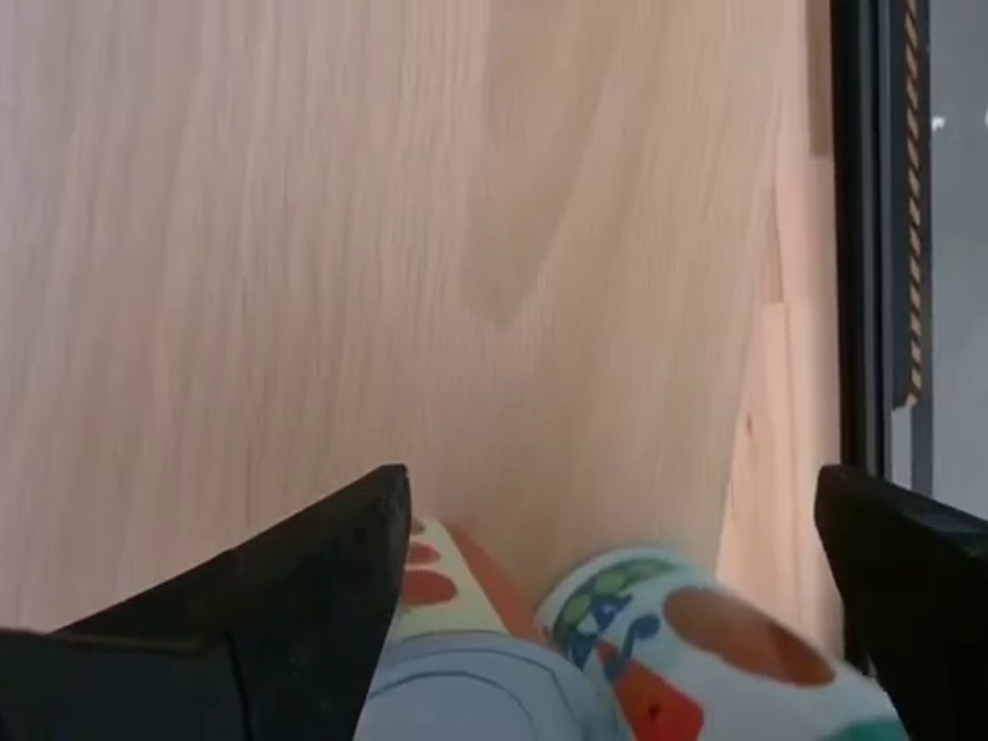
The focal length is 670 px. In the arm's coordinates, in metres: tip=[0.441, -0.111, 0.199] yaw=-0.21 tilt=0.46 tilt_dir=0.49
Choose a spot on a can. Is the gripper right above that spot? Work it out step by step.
Can: at (715, 676)
Where the gripper would land: (523, 437)
Error right in the image ≈ 0.020 m
Error up in the image ≈ -0.037 m
Image right, in the arm's axes = (cos(yaw), sin(yaw)) = (cos(-0.21), sin(-0.21)) = (0.978, -0.208)
Image up, in the arm's axes = (-sin(yaw), cos(yaw)) = (0.208, 0.978)
Move = error right × image right + error up × image up = 0.020 × (0.978, -0.208) + (-0.037) × (0.208, 0.978) = (0.012, -0.040) m
New position = tip + move = (0.441, -0.111) + (0.012, -0.040) = (0.453, -0.151) m
Length of the move = √(0.012² + (-0.040)²) = 0.042 m
Lined up (within 0.02 m)? 0.042 ≥ 0.02, so no
